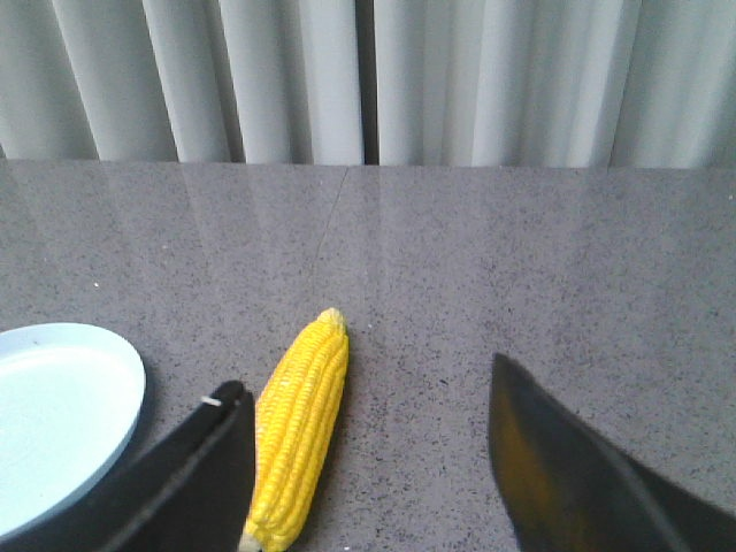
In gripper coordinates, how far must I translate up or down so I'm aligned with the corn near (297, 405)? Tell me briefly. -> Shift 12.2 centimeters down.
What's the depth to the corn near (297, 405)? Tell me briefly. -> 32.9 centimeters from the camera.
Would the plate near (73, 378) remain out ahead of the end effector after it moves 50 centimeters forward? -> nope
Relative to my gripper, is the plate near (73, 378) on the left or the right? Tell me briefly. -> Hmm, left.
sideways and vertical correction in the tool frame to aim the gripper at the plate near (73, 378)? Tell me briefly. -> You'd move 21.5 centimeters to the left and 15.2 centimeters down.
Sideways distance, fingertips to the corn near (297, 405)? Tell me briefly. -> My estimate is 4.3 centimeters to the left.
